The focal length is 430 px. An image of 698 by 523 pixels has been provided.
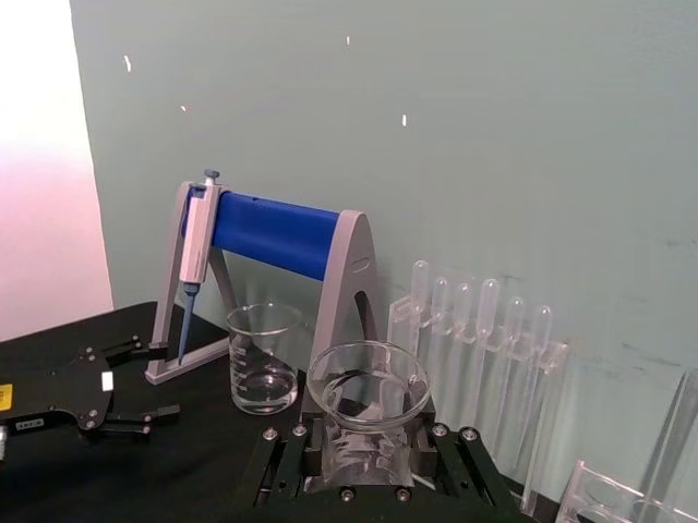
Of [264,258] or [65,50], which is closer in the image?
[264,258]

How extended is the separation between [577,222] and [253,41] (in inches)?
18.03

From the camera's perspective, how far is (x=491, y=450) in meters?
0.462

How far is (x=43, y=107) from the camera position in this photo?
0.890 metres

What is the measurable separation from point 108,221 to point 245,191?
0.540 m

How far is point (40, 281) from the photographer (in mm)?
964

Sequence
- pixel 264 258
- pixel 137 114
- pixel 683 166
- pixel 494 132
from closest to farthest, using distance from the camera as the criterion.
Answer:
pixel 683 166, pixel 494 132, pixel 264 258, pixel 137 114

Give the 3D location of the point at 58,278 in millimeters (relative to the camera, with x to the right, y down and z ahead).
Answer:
(-669, 39, 989)

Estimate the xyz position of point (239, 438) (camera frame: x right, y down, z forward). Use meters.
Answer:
(-0.124, 0.206, 0.497)

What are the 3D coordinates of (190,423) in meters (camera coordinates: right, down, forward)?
(-0.189, 0.196, 0.519)

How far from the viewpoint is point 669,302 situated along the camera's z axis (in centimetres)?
33.2

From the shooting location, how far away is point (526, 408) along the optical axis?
0.426m

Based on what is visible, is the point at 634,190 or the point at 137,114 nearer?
the point at 634,190

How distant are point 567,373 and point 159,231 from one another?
75.2 centimetres

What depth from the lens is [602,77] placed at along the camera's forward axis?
32.9cm

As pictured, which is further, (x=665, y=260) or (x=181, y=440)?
(x=181, y=440)

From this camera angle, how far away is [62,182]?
948mm

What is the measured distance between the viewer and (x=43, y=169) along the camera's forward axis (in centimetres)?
91.6

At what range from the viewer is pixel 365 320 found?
1.569 ft

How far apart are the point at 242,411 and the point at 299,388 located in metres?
0.084

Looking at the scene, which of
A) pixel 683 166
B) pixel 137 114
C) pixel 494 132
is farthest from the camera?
pixel 137 114

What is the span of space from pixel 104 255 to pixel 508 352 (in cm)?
101.4

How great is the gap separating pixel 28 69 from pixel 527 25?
0.958m
